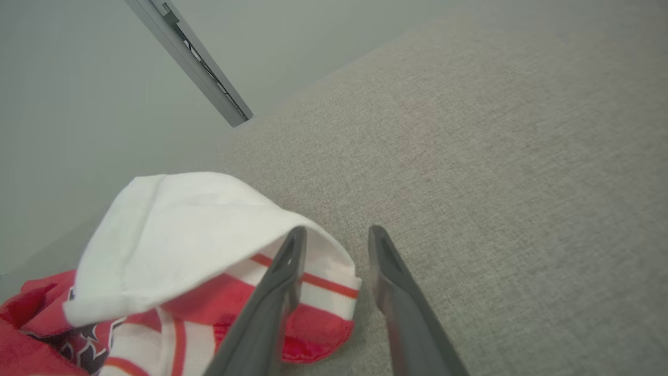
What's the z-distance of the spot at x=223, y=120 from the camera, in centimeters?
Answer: about 65.6 centimeters
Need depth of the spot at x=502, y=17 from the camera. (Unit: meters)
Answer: about 0.248 meters
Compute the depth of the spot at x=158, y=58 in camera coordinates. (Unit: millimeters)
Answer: about 545 millimeters
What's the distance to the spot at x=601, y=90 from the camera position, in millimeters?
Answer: about 148 millimeters
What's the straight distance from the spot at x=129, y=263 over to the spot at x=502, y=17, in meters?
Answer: about 0.339 meters
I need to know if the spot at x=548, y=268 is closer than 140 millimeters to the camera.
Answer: yes
